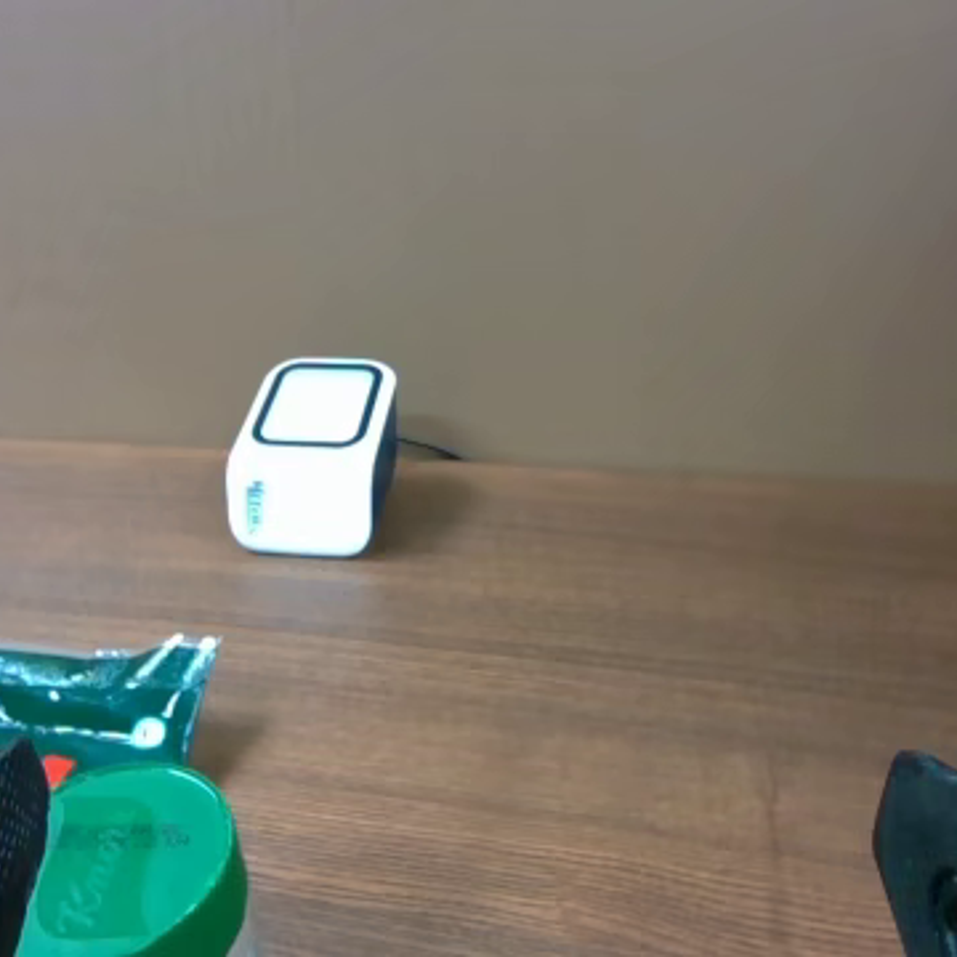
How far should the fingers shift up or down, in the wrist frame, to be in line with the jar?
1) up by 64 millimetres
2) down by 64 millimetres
2) down by 64 millimetres
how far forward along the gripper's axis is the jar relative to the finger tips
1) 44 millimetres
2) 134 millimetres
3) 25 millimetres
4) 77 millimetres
1) 44 millimetres
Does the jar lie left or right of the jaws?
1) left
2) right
1) left
